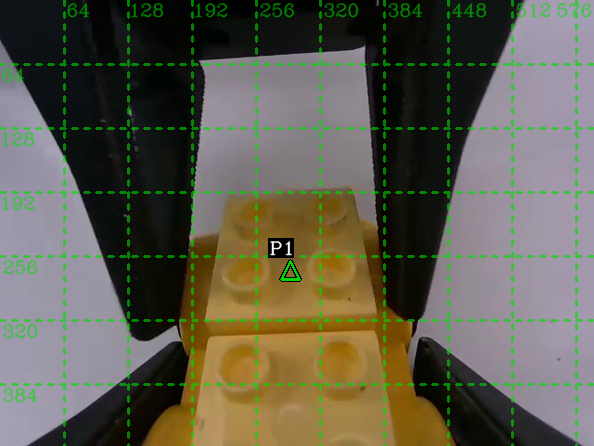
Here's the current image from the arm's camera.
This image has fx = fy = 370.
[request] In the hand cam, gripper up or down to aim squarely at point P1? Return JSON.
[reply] {"value": "up"}
